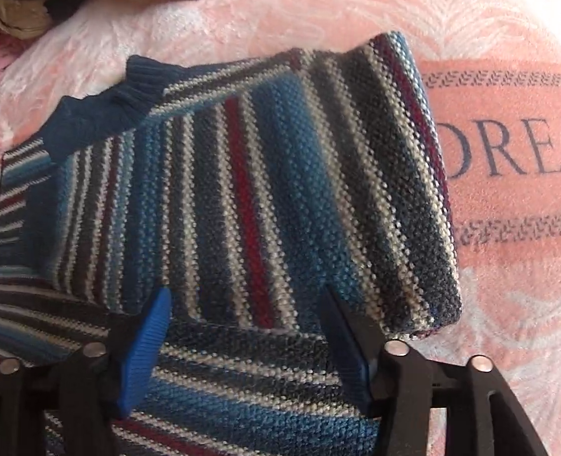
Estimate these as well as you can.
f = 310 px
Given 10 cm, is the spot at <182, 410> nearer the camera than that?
No.

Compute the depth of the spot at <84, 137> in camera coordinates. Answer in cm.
Approx. 24.8 cm.

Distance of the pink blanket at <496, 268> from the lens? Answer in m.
Approx. 0.146 m.

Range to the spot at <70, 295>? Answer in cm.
Approx. 21.1 cm.

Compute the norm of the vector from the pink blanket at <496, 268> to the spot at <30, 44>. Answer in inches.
Approx. 34.1 in.

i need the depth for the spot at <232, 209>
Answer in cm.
Approx. 18.0 cm.

